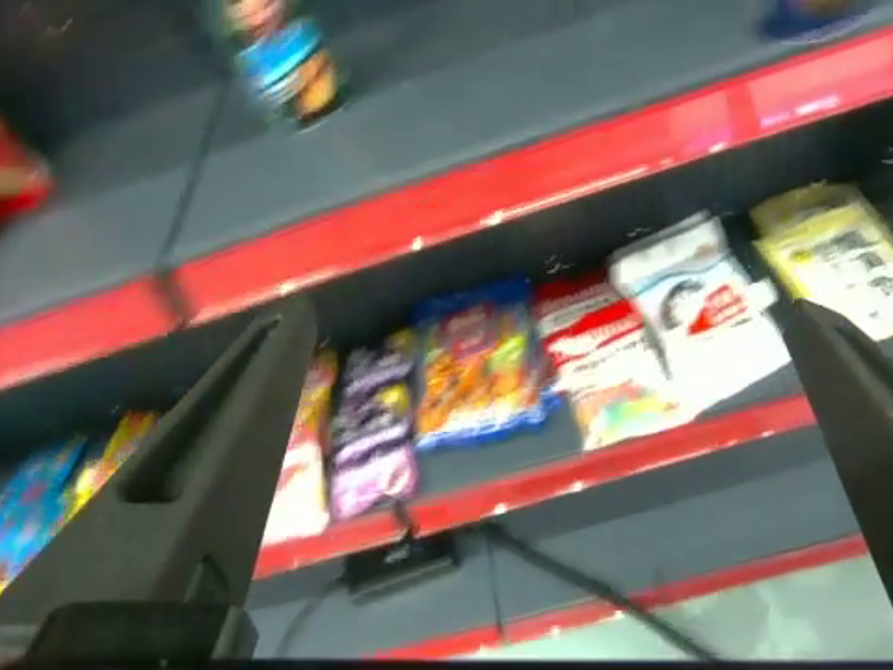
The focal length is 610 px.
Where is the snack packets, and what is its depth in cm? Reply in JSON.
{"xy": [471, 363], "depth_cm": 77.4}
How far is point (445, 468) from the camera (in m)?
0.73
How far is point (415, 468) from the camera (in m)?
0.73
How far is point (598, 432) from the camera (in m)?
0.69
